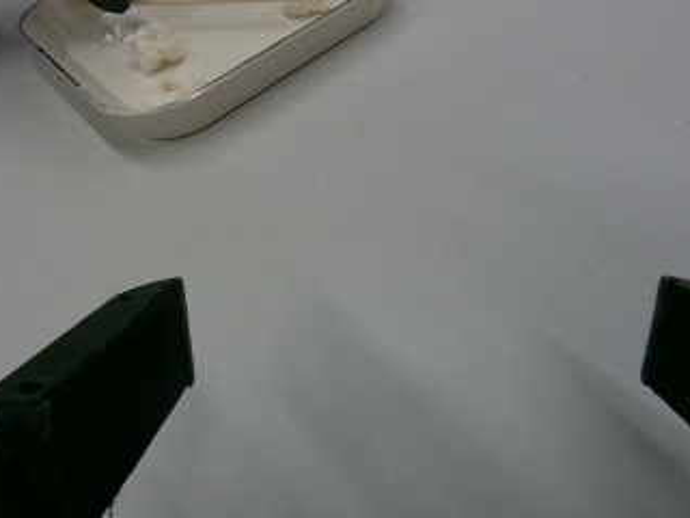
whats closer to the camera the tray seen at [240, 91] or the point at [516, 430]

The point at [516, 430]

Would the point at [61, 111] be farther from the viewpoint than the point at [466, 74]? Return a boolean.

True

What's the distance to the point at [330, 339] from the camera position in centimeters?

About 12.7 centimeters

please estimate depth for the point at [26, 307]
Measure in centimeters.

About 15.3 centimeters

The point at [609, 165] is how far from the camera in centimeters?

About 14.6 centimeters

Distance of the tray seen at [240, 91] relative to the point at [61, 111] in centimeters?

About 9.3 centimeters

What's the depth of the point at [31, 281] in this frame in centimeters?

About 16.0 centimeters

